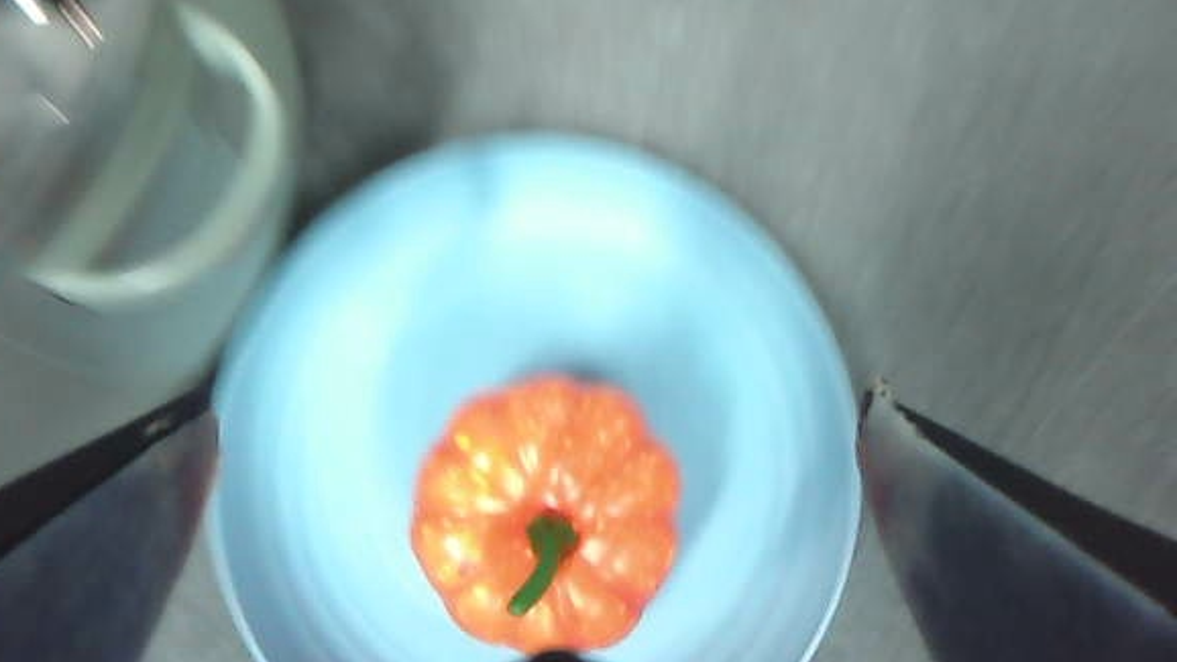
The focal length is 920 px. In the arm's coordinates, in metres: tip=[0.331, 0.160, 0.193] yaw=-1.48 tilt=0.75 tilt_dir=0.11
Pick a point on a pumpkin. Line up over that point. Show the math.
Pumpkin: pixel (546, 536)
Spot straight below the gripper: (545, 500)
Error right in the image ≈ 0.000 m
Error up in the image ≈ -0.010 m
Image right, in the arm's axes = (cos(yaw), sin(yaw)) = (cos(-1.48), sin(-1.48)) = (0.091, -0.996)
Image up, in the arm's axes = (-sin(yaw), cos(yaw)) = (0.996, 0.091)
Move = error right · image right + error up · image up = 0.000 · (0.091, -0.996) + (-0.010) · (0.996, 0.091) = (-0.010, -0.001) m
New position = tip + move = (0.331, 0.160) + (-0.010, -0.001) = (0.321, 0.159) m
Distance to move = √((-0.010)² + (-0.001)²) = 0.010 m
Lined up already (within 0.02 m)? 0.010 < 0.02, so yes
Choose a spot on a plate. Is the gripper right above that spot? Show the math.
Plate: pixel (526, 261)
Spot straight below the gripper: (545, 500)
Error right in the image ≈ -0.007 m
Error up in the image ≈ 0.085 m
Image right, in the arm's axes = (cos(yaw), sin(yaw)) = (cos(-1.48), sin(-1.48)) = (0.091, -0.996)
Image up, in the arm's axes = (-sin(yaw), cos(yaw)) = (0.996, 0.091)
Move = error right · image right + error up · image up = -0.007 · (0.091, -0.996) + 0.085 · (0.996, 0.091) = (0.084, 0.015) m
New position = tip + move = (0.331, 0.160) + (0.084, 0.015) = (0.415, 0.175) m
Distance to move = √(0.084² + 0.015²) = 0.085 m
Lined up (within 0.02 m)? 0.085 ≥ 0.02, so no
